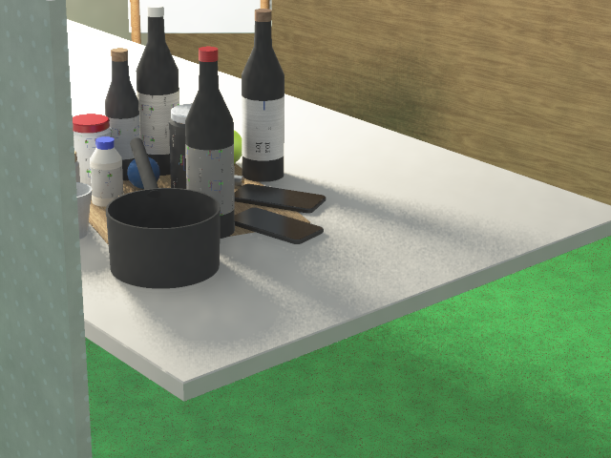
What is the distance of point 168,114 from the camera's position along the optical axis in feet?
7.621

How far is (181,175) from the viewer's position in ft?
7.326

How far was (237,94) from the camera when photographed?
2.850 metres

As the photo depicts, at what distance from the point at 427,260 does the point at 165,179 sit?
22.04 inches

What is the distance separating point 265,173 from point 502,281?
175.3 centimetres

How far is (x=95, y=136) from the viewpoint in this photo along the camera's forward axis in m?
2.244

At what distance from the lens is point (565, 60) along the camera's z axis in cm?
432.9

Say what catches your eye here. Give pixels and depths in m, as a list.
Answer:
- phone [277,225]: 2.122 m

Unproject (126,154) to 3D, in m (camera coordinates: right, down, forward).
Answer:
(-0.316, -0.132, 2.315)

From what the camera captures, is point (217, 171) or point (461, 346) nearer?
point (217, 171)

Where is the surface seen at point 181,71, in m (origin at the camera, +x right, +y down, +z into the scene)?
(-0.286, -0.365, 3.026)

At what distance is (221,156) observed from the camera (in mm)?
2038

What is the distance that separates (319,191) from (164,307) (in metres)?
0.529

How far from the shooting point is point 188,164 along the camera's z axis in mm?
2057

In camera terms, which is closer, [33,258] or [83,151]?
[33,258]

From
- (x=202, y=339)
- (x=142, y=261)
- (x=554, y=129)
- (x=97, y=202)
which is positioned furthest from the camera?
(x=554, y=129)

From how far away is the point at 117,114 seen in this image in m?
2.287

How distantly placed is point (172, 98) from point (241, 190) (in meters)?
0.211
